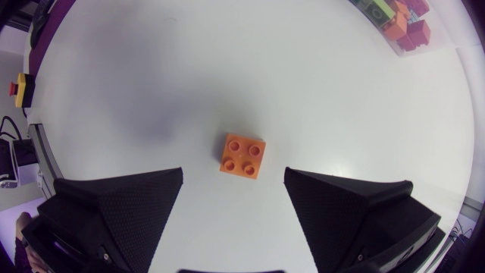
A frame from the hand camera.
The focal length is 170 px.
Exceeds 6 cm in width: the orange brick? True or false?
False
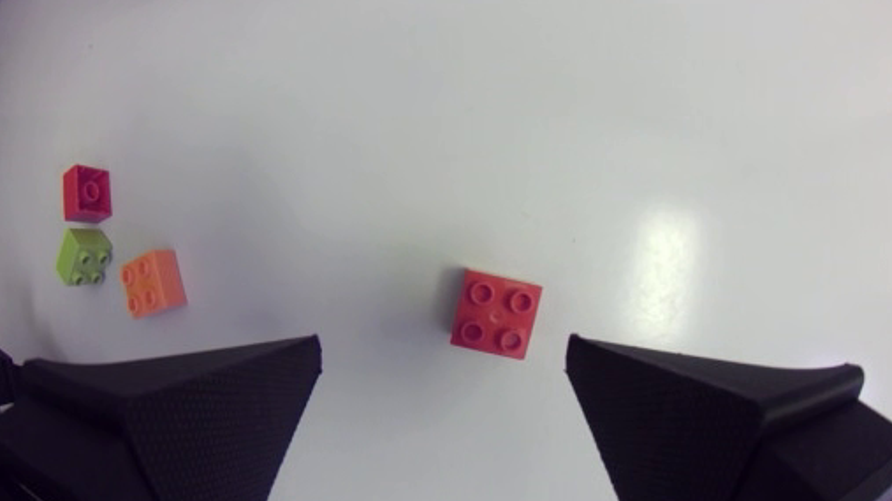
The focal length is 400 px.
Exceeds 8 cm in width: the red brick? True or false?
False
